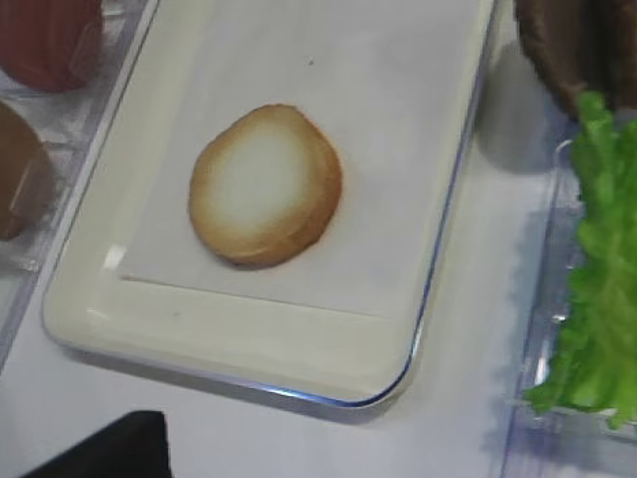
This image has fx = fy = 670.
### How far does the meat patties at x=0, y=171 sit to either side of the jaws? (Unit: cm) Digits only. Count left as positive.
+26.7

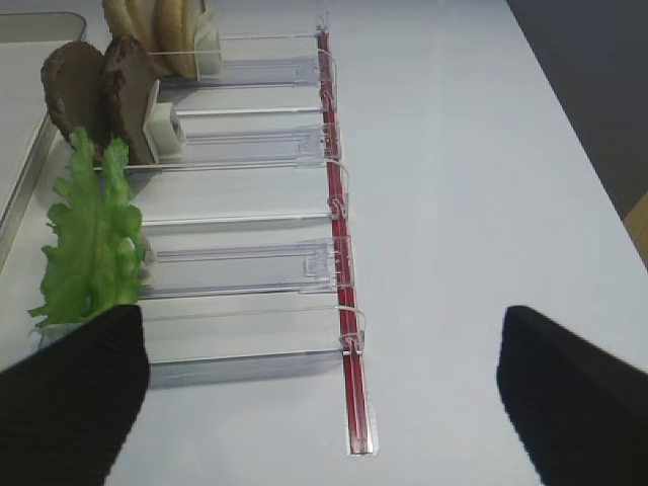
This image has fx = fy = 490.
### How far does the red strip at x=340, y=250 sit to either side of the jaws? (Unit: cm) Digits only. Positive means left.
-1.1

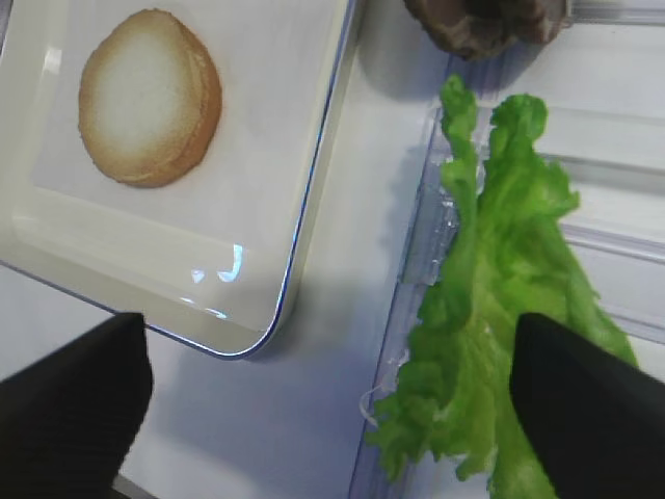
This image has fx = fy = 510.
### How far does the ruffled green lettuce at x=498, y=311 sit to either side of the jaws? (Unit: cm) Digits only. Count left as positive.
-4.2

